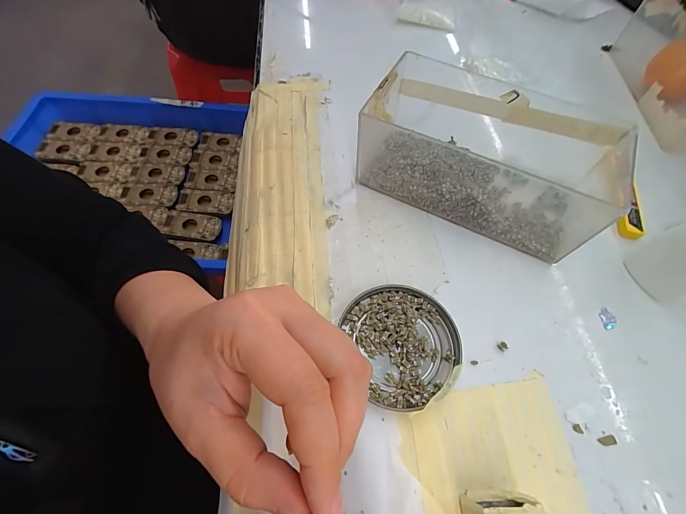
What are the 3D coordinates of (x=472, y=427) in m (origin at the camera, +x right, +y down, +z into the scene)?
(0.078, 0.103, 0.200)

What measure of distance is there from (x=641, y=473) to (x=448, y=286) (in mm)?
150

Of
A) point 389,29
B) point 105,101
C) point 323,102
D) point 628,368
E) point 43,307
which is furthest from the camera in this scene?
point 105,101

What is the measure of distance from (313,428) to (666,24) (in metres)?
0.559

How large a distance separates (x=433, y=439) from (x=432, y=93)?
266 millimetres

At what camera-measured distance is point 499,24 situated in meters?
0.455

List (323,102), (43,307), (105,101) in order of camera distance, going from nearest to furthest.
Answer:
(43,307) < (323,102) < (105,101)

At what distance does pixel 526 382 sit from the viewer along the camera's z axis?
0.700ft

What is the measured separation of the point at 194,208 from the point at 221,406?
53.9 cm

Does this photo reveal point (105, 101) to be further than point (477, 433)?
Yes

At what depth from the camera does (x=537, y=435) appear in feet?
0.654

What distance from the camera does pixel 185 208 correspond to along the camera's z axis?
0.598 meters

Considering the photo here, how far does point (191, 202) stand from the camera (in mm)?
604

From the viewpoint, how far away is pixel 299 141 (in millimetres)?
304

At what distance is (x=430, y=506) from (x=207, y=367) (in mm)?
145

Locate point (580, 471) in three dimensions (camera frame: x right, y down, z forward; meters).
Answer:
(0.137, 0.124, 0.191)

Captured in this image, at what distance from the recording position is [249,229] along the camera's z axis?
257 mm

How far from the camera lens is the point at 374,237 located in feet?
0.869

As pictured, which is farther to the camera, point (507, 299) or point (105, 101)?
point (105, 101)

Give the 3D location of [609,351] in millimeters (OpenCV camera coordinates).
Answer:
(184, 65, 227)

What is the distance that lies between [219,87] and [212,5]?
0.251m

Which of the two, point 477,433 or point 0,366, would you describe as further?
point 477,433

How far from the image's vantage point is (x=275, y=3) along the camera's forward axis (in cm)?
44.7
